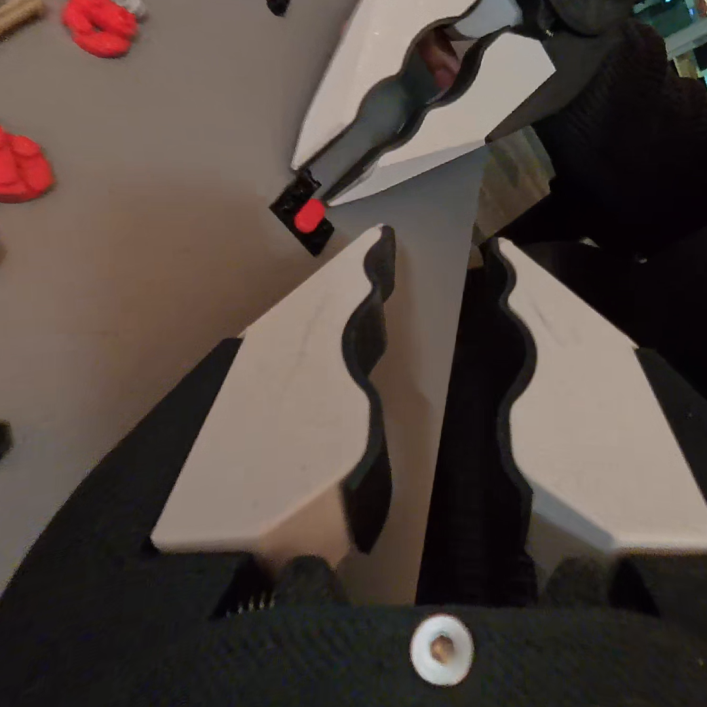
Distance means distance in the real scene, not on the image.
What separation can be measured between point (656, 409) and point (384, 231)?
0.081 meters

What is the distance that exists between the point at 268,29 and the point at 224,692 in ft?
0.736

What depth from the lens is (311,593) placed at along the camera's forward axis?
0.063m

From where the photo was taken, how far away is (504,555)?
0.653ft

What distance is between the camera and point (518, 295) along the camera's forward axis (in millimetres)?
103

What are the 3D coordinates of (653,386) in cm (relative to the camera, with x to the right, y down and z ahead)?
(4.9, 0.5, 7.9)

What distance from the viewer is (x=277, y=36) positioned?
0.210 metres

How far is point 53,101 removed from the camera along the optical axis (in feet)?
0.471

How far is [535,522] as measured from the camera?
2.80 inches

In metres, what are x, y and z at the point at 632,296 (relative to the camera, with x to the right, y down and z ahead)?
(0.151, -0.031, 0.259)

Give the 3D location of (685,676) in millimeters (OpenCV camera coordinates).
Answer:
(31, 30, 48)

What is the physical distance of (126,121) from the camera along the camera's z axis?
15.6cm

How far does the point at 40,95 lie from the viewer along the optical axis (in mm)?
142

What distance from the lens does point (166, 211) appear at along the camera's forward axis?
0.160m
